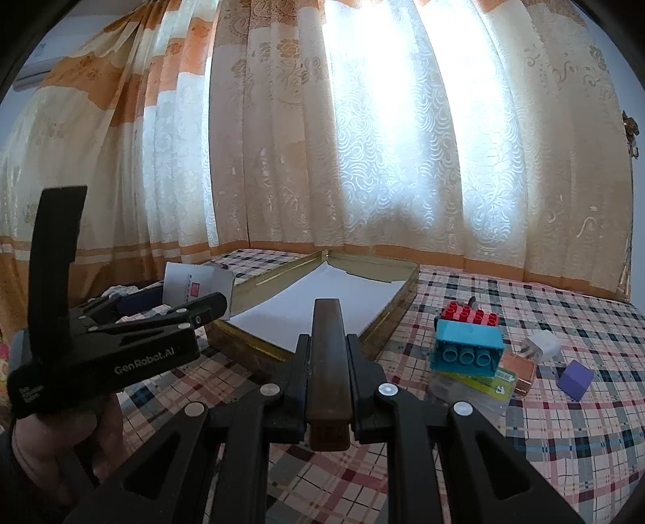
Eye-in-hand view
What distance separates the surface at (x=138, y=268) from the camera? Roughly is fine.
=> 1.05 meters
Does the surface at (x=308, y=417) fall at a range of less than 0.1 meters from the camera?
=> yes
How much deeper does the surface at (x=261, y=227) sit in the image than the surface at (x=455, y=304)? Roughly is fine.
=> 0.45 meters
